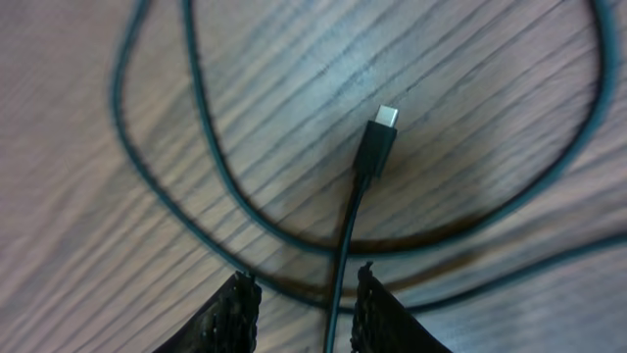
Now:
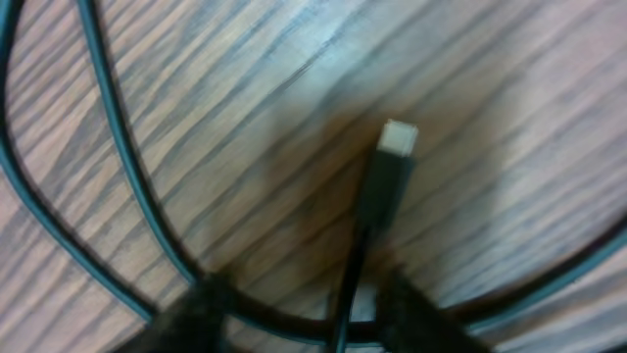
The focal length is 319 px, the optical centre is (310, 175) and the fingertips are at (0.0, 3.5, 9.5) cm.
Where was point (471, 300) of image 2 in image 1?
[430, 232]
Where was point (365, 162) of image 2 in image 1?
[365, 131]
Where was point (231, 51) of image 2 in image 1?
[276, 59]
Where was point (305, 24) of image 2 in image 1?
[325, 40]
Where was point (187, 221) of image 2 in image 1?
[243, 171]
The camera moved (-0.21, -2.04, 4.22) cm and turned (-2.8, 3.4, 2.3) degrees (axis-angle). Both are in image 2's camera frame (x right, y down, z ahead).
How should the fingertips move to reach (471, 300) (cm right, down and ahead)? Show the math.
In image 1: (430, 232)
Lens distortion: small
Without the rotation = (430, 232) rotated by (2.8, -3.4, -2.3) degrees = (410, 211)
Shift in y = 211 − 300 = -89 px
Pixels from centre = 211 − 175 = 36 px
Depth = (focal length × move down − pixels from centre × move ahead) / shift = (319 × (-2.04) − 36 × 4.22) / (-89) = (-650.76 − 151.92) / (-89) = -802.68 / (-89) = 9.0 cm
Right of the camera = (x − centre x) × depth / focal length = (471 − 310) × 9.0 / 319 = 4.5 cm
Down from the camera = (y − centre y) × depth / focal length = (300 − 175) × 9.0 / 319 = 3.5 cm
From the fingertips = (right, down, depth) − fingertips = (4.5, 3.5, 9.0) − (0.0, 3.5, 9.5) = (4.5, 0.0, -0.5) cm
Between the fingers? maybe
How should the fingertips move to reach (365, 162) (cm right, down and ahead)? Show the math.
In image 1: (365, 131)
Lens distortion: small
Without the rotation = (365, 131) rotated by (2.8, -3.4, -2.3) degrees = (344, 114)
Shift in y = 114 − 162 = -48 px
Pixels from centre = 114 − 175 = -61 px
Depth = (focal length × move down − pixels from centre × move ahead) / shift = (319 × (-2.04) − (-61) × 4.22) / (-48) = (-650.76 − (-257.42)) / (-48) = -393.34 / (-48) = 8.2 cm
Right of the camera = (x − centre x) × depth / focal length = (365 − 310) × 8.2 / 319 = 1.4 cm
Down from the camera = (y − centre y) × depth / focal length = (162 − 175) × 8.2 / 319 = -0.3 cm
From the fingertips = (right, down, depth) − fingertips = (1.4, -0.3, 8.2) − (0.0, 3.5, 9.5) = (1.4, -3.8, -1.3) cm
Between the fingers? no
